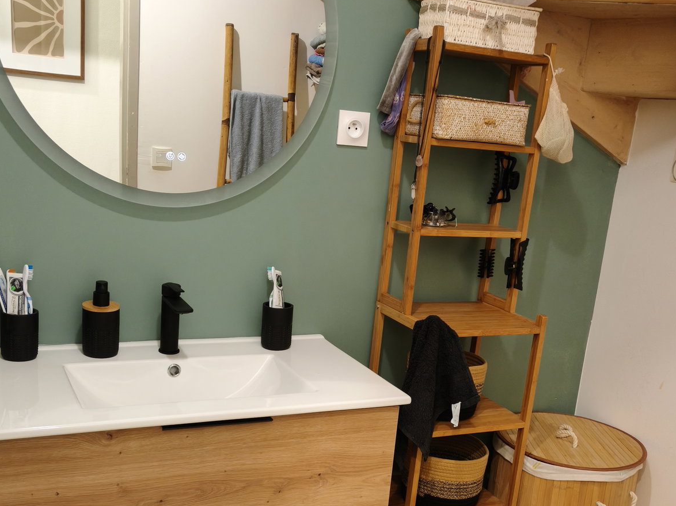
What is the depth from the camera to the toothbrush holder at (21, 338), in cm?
168.3
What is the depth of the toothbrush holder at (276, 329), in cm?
193.7
